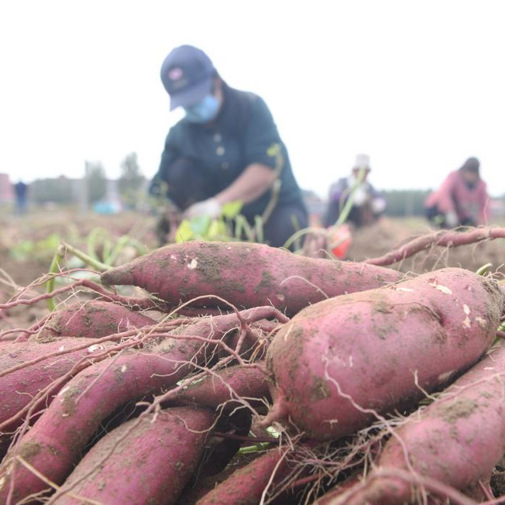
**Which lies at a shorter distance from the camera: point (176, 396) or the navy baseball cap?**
point (176, 396)

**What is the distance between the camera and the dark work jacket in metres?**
approx. 2.302 metres

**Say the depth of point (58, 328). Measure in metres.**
approx. 1.165 metres

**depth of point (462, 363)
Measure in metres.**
approx. 1.031 metres

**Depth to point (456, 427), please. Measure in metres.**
approx. 0.933 metres

